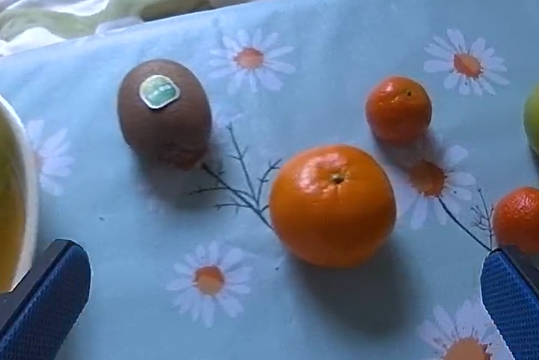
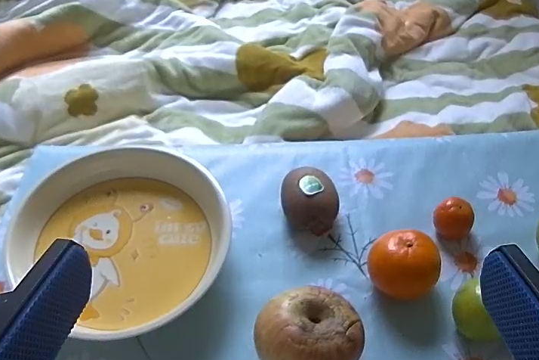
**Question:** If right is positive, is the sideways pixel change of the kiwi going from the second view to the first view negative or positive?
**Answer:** negative

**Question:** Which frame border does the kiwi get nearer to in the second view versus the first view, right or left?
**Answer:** right

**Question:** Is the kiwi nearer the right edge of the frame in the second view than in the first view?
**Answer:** yes

